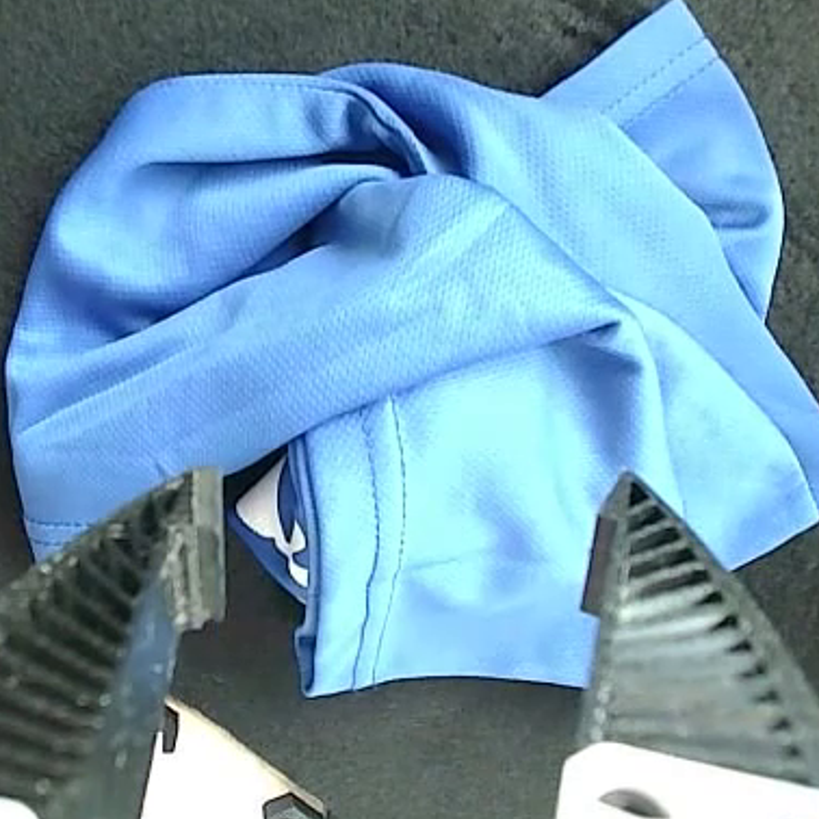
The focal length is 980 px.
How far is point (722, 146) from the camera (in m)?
0.281
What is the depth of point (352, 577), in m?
0.249
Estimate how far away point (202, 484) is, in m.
0.132
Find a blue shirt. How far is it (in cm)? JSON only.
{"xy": [432, 404], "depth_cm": 24.5}
